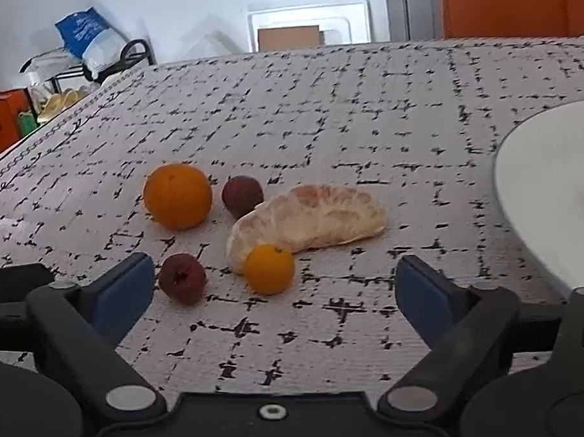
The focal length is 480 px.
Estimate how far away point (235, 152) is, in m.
0.355
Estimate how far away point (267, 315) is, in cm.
21.5
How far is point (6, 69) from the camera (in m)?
2.258
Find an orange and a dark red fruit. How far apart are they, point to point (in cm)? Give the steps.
Orange: at (179, 193), depth: about 27.7 cm
Dark red fruit: at (182, 277), depth: about 22.6 cm
Gap across the image: about 3.8 cm
Depth gap = 27.7 - 22.6 = 5.1 cm
Distance = sqrt(gap across the image^2 + depth gap^2) = sqrt(3.8^2 + 5.1^2) = 6.4 cm
